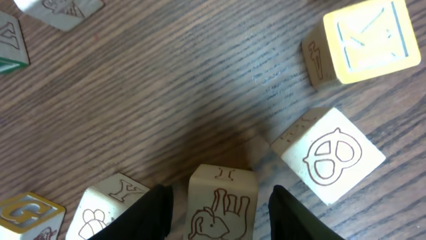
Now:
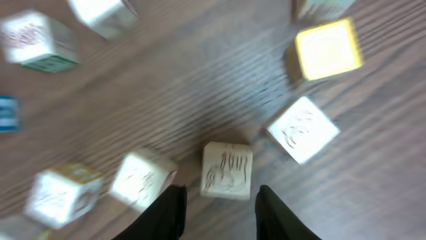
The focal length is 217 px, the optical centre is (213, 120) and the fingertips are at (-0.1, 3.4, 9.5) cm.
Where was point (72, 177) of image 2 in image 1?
[16, 219]
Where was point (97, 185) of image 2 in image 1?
[55, 223]
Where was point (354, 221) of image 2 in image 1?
out of view
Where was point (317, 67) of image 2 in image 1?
[355, 64]
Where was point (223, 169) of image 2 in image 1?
[214, 213]
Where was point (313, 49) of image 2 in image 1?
[350, 36]
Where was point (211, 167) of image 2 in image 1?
[198, 210]
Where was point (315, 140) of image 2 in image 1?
[350, 175]
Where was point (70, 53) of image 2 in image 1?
[17, 52]
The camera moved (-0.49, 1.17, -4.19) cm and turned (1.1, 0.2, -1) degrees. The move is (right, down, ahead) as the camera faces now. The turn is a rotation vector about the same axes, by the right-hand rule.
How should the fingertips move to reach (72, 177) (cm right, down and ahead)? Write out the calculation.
Match in image 1: (16, 219)
Lens distortion: small
Without the rotation = (16, 219) rotated by (-1.1, -0.2, 1) degrees = (11, 221)
Disparity in x = 11 - 72 = -61 px
Pixels from centre = 11 - 213 = -202 px
Depth = (focal length * move right - pixels from centre * move ahead) / disparity = (217 * (-0.49) - (-202) * (-4.19)) / (-61) = (-106.33 - 846.38) / (-61) = -952.71 / (-61) = 15.6 cm
Right of the camera ≈ -10.3 cm
Down from the camera ≈ 4.2 cm
From the fingertips = (right, down, depth) - fingertips = (-10.3, 4.2, 15.6) - (-0.1, 3.4, 9.5) = (-10.2, 0.8, 6.1) cm
Between the fingers? no
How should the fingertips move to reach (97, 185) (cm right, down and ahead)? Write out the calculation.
Match in image 1: (55, 223)
Lens distortion: small
Without the rotation = (55, 223) rotated by (-1.1, -0.2, 1) degrees = (51, 226)
Disparity in x = 51 - 97 = -46 px
Pixels from centre = 51 - 213 = -162 px
Depth = (focal length * move right - pixels from centre * move ahead) / disparity = (217 * (-0.49) - (-162) * (-4.19)) / (-46) = (-106.33 - 678.78) / (-46) = -785.11 / (-46) = 17.1 cm
Right of the camera ≈ -9.3 cm
Down from the camera ≈ 5.2 cm
From the fingertips = (right, down, depth) - fingertips = (-9.3, 5.2, 17.1) - (-0.1, 3.4, 9.5) = (-9.2, 1.8, 7.6) cm
Between the fingers? no
